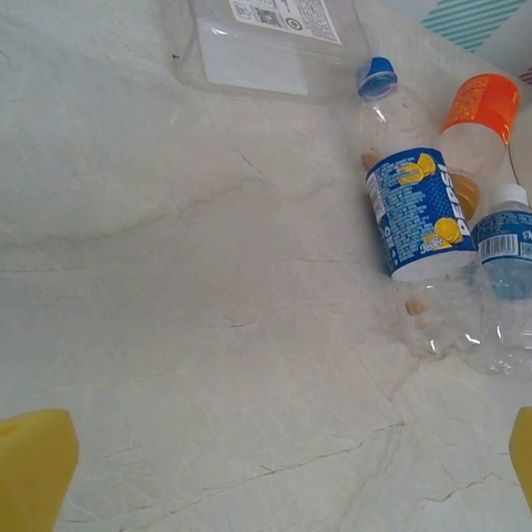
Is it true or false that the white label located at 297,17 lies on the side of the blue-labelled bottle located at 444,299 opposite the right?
true
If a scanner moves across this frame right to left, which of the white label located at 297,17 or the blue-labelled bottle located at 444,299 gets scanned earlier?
the blue-labelled bottle
